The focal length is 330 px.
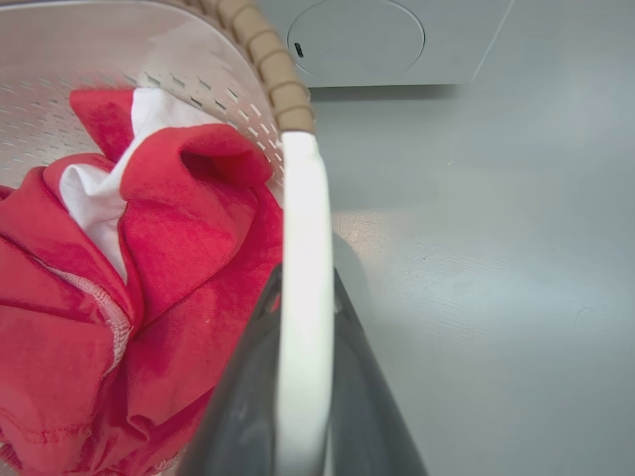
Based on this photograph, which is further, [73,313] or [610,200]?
[610,200]

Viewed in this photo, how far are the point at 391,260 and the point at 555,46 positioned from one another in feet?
0.62

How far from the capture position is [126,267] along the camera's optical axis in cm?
16.2

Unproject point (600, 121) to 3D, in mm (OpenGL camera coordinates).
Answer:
(187, 77, -218)

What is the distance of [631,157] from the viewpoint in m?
0.21

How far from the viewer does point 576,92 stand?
0.735 ft

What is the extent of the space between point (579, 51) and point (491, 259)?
0.522 ft

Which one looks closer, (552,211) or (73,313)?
(73,313)

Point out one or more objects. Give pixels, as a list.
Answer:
- round hatch (356, 29)

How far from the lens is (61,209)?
0.537 feet

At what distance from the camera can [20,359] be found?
13.3cm

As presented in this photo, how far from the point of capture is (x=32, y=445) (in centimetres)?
12.6

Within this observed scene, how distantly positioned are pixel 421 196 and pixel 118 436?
22.1cm

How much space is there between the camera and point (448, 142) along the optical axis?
0.23m

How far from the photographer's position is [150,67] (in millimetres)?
156

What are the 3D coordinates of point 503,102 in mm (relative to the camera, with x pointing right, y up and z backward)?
(127, 93, -230)

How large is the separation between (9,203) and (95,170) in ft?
0.18

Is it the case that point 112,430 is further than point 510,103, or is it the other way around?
point 510,103
